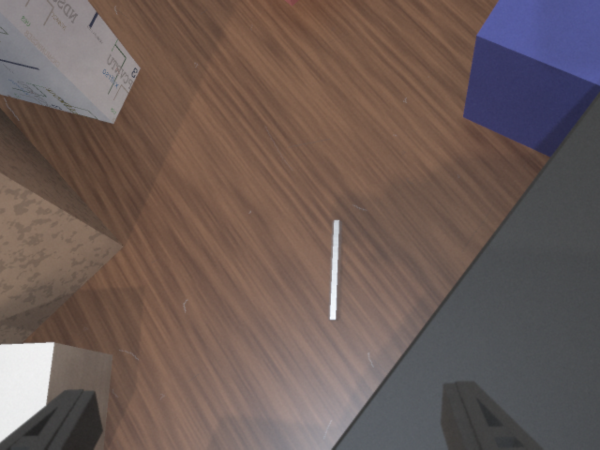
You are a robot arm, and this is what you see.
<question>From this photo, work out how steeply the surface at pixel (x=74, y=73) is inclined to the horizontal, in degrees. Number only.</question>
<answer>90</answer>
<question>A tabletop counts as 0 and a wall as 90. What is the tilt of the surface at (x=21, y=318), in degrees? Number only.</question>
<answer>90</answer>
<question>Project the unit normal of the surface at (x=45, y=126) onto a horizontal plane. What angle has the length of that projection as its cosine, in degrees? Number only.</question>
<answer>90</answer>
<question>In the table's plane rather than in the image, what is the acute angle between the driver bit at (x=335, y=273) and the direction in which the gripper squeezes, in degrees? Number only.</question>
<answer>86</answer>
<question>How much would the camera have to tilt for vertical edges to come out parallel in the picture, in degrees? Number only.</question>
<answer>68</answer>
